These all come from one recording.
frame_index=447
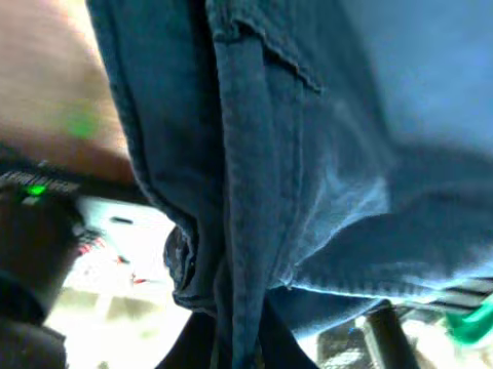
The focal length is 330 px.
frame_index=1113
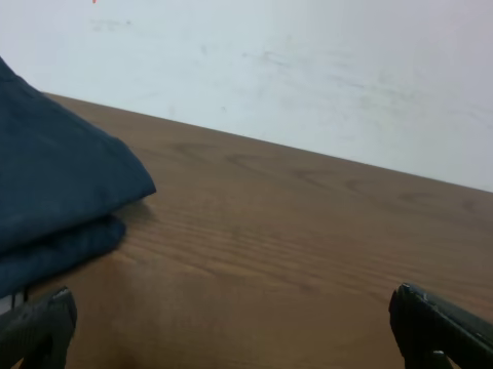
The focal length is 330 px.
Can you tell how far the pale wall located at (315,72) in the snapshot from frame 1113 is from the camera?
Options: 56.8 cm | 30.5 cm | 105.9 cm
56.8 cm

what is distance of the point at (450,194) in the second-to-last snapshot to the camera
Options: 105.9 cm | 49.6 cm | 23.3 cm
23.3 cm

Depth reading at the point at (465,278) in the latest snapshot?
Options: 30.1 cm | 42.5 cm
42.5 cm

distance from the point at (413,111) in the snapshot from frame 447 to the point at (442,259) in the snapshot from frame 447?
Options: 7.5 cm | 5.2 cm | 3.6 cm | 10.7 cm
10.7 cm

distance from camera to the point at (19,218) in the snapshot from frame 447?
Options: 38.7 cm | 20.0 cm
20.0 cm

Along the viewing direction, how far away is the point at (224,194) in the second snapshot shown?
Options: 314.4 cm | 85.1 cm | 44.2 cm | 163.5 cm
44.2 cm

